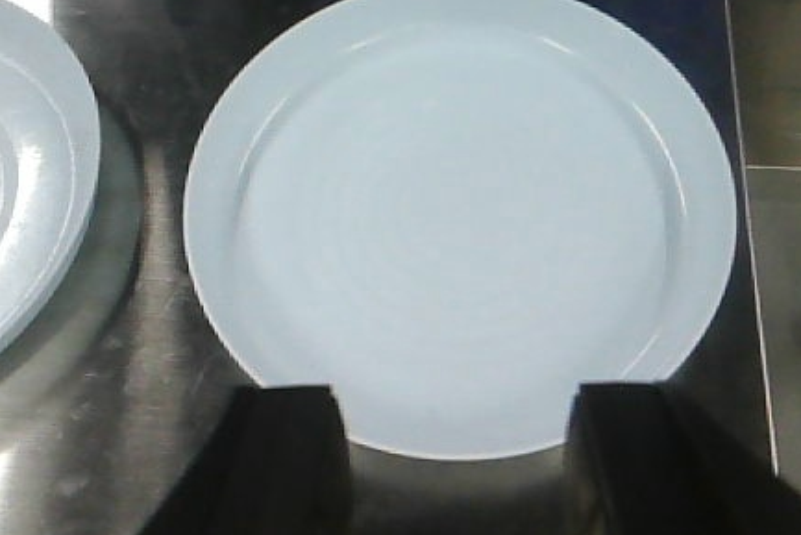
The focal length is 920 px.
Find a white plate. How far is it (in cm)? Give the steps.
Position in the image: (463, 204)
Edges: (185, 219), (733, 219)
Size in pixels = 733 - 185 = 548 px
Actual size ≈ 18.2 cm
Distance = focal length * actual size / size in pixels = 920 * 18.2 / 548 = 30.6 cm
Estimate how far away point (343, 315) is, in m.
0.30
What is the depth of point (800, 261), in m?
1.21
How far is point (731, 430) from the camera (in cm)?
29.0
